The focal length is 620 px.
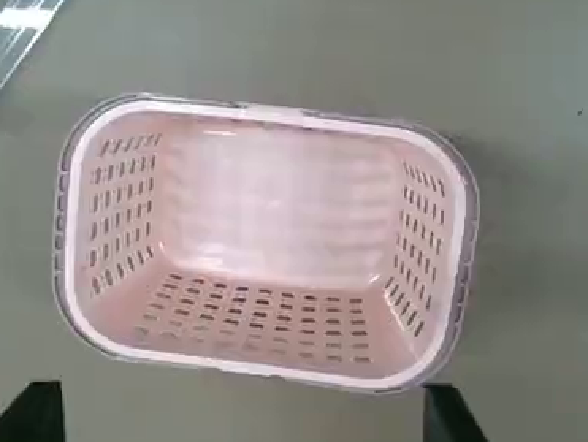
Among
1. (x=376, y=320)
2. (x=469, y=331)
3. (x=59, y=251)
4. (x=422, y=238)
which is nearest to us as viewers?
(x=59, y=251)

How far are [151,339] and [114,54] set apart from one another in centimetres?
28.4

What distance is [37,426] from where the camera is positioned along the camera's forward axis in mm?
127

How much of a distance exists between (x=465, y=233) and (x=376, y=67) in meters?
0.221

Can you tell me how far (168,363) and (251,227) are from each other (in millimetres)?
185

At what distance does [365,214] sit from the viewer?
1.982ft

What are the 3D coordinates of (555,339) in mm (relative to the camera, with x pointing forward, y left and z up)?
(628, -263, -119)

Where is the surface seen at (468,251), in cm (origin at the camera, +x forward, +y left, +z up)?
(43.5, -12.2, -2.1)

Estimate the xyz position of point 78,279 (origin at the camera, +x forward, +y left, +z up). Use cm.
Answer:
(46.1, 16.2, -4.4)

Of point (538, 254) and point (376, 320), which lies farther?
point (538, 254)

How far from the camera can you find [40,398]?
0.130 m

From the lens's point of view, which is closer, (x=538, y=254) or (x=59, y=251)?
(x=59, y=251)

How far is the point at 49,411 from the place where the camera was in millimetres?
134

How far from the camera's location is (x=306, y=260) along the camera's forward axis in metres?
0.617

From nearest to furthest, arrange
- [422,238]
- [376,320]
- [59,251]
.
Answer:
[59,251]
[422,238]
[376,320]

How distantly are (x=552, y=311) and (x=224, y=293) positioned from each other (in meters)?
0.327

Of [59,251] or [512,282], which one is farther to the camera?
[512,282]

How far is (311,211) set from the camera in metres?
0.606

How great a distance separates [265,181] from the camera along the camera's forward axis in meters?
0.603

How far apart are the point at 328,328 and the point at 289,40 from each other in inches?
10.67

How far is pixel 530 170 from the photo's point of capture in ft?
1.952

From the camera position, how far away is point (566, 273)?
614mm

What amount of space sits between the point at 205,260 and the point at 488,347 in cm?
30.0
